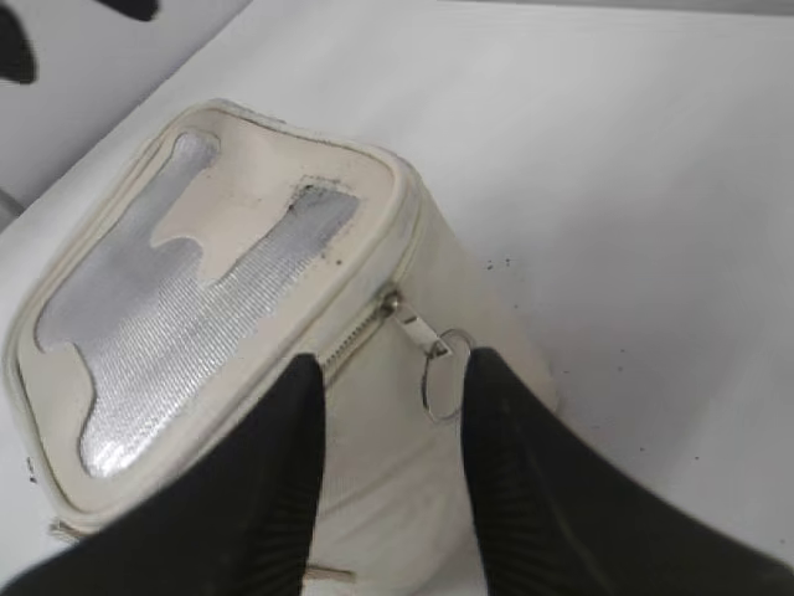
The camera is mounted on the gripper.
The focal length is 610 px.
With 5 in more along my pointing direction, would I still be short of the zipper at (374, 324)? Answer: no
